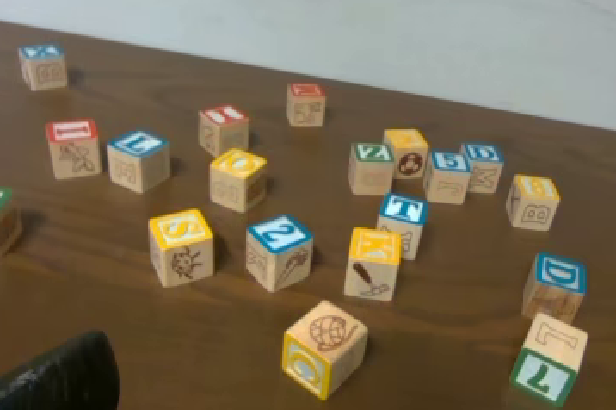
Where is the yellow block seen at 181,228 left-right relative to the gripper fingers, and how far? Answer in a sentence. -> Measured sideways from the fingers, the position of the yellow block seen at 181,228 is 12.3 centimetres to the left.
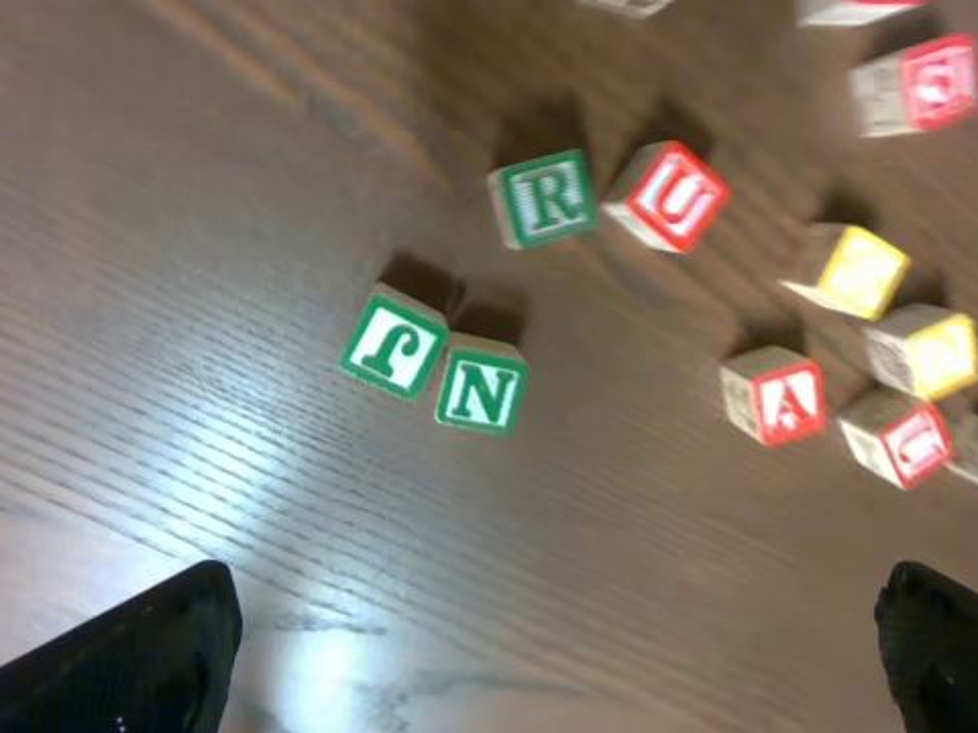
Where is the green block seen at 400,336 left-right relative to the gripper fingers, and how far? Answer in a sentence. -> Measured sideways from the fingers, the position of the green block seen at 400,336 is 5.3 centimetres to the left.
